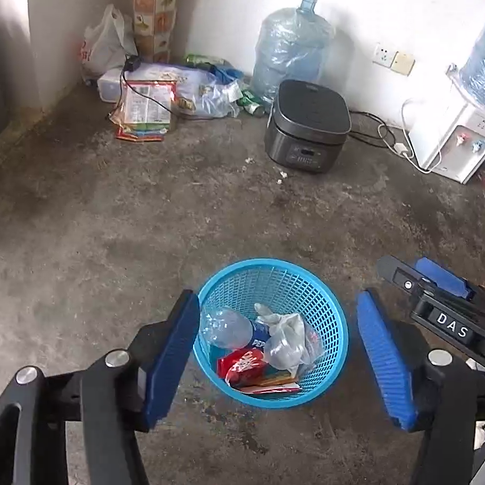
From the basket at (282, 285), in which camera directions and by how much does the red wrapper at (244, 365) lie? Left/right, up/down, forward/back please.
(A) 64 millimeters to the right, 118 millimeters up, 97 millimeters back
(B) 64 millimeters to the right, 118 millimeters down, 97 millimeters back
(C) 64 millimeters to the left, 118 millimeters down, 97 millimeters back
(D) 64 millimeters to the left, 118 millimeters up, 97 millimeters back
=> C
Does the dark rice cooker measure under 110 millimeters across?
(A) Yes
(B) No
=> B
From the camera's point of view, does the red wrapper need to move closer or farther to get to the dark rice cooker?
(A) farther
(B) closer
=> A
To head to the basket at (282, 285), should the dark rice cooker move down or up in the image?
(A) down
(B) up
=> A
